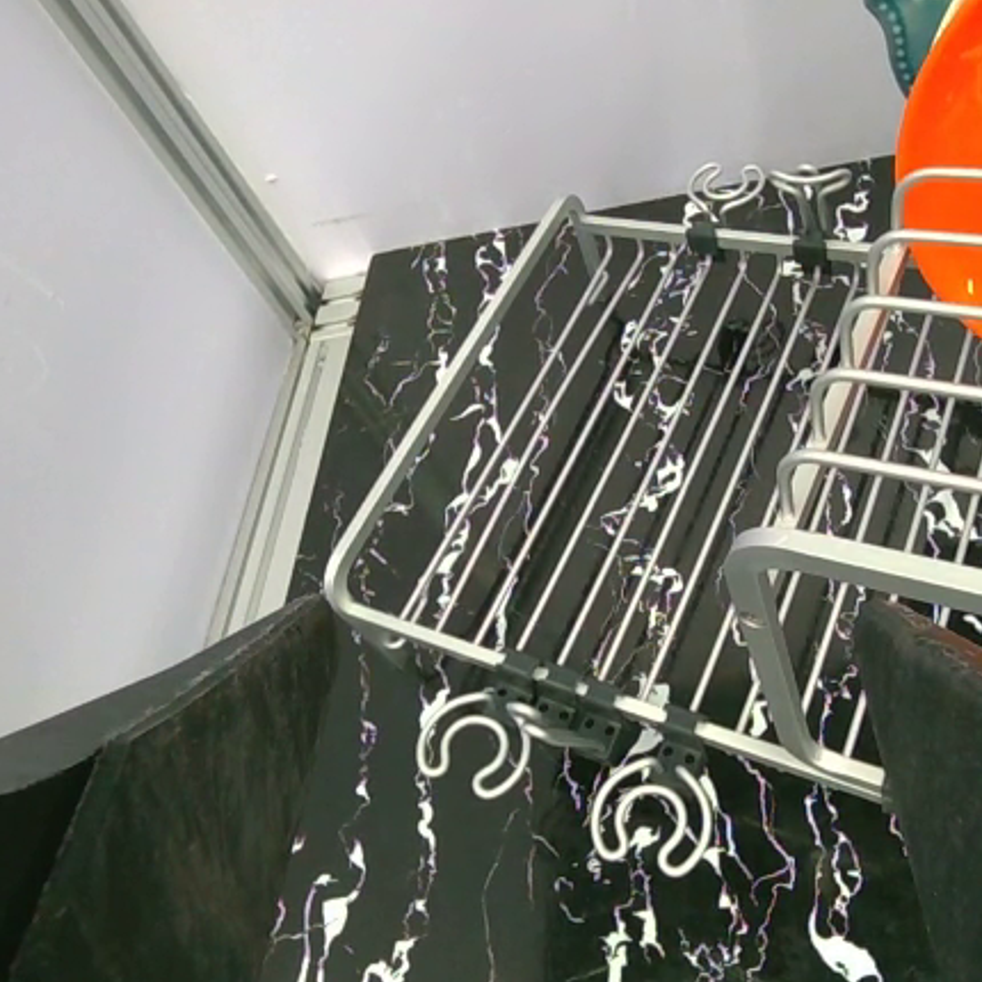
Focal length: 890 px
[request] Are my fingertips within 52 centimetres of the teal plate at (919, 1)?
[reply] Yep.
